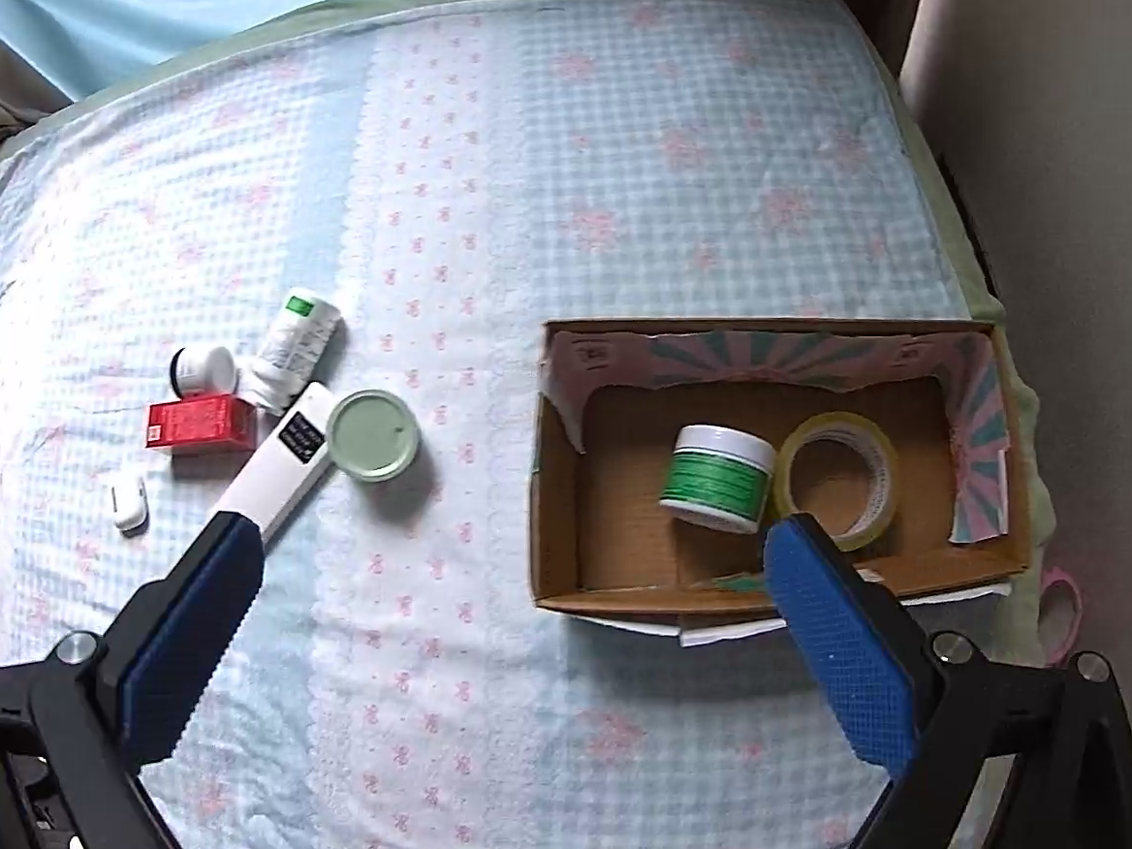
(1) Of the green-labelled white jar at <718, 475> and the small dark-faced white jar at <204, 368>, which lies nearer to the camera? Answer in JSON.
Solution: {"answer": "green-labelled white jar"}
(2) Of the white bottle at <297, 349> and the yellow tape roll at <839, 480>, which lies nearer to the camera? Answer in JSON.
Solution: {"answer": "yellow tape roll"}
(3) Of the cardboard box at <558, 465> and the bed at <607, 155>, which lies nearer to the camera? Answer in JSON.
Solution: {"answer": "cardboard box"}
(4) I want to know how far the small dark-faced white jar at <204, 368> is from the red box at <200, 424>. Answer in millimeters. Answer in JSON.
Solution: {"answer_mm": 49}
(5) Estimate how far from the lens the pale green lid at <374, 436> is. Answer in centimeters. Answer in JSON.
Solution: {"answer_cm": 42.8}
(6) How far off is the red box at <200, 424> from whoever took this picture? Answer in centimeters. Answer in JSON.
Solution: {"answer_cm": 46.0}
